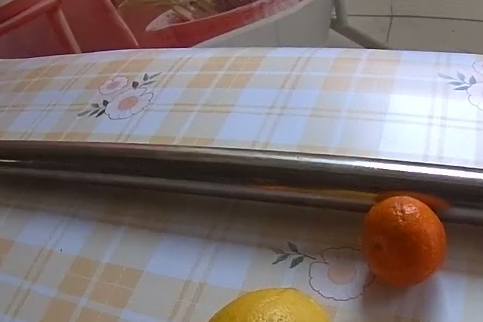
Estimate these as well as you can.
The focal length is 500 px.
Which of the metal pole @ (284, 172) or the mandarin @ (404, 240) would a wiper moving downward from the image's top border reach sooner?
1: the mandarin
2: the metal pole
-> 2
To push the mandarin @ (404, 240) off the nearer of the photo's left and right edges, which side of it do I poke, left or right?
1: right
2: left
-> 2
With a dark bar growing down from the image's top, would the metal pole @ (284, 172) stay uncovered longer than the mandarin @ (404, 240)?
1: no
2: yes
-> 1
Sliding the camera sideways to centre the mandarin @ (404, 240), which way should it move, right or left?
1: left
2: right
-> 2
